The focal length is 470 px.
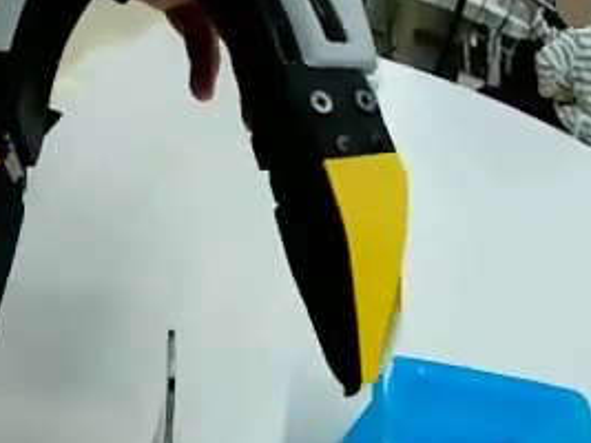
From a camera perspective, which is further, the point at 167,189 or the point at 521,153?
the point at 521,153

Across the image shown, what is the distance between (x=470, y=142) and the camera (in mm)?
492

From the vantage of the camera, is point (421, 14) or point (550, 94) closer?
point (550, 94)

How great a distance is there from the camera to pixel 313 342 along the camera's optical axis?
0.235 meters

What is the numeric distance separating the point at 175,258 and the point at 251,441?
0.370ft

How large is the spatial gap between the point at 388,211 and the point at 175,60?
428 mm

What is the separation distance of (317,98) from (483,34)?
2.293 metres

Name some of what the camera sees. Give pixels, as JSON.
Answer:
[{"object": "tweezers", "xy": [167, 413]}]

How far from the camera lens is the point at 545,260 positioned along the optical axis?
363 mm

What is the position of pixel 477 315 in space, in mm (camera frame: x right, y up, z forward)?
(121, -56, 287)

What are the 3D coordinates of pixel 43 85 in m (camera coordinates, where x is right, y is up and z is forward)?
(-0.054, 0.033, 0.092)

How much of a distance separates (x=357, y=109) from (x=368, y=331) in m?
0.048

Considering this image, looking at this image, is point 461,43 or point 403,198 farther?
point 461,43

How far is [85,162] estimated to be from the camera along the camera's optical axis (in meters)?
0.300

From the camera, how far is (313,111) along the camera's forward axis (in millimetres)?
100

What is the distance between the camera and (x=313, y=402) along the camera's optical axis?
20.9cm

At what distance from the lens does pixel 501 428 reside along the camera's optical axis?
198mm

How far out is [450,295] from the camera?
293 mm
